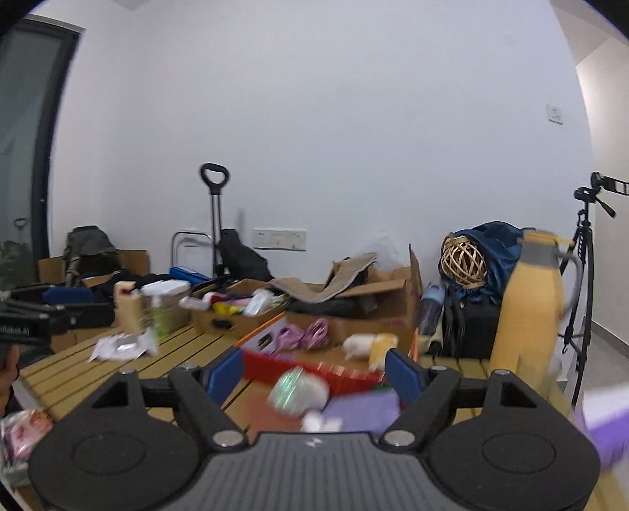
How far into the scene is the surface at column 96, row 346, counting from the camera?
Approximately 2.0 feet
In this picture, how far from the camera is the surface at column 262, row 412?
Approximately 1.4 feet
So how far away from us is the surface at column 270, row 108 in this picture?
Approximately 3.9 feet
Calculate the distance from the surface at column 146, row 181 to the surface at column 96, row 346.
Approximately 4.0 feet
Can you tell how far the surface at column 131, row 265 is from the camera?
Approximately 5.0 feet
